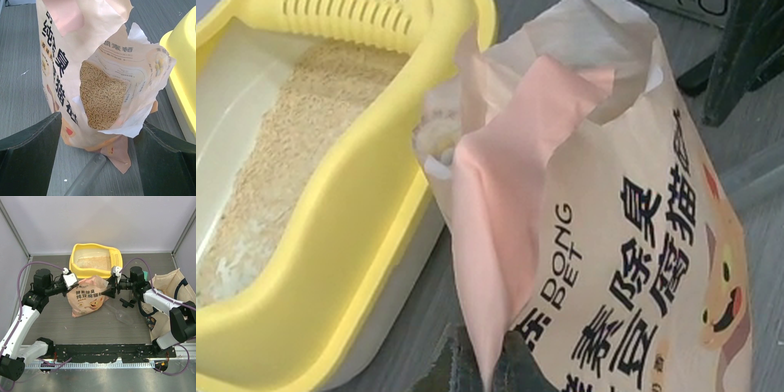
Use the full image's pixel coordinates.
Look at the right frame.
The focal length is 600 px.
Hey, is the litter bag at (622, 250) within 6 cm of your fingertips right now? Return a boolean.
false
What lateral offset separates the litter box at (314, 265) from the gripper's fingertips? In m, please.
0.106 m left
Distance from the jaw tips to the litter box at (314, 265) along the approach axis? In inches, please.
~5.9 in
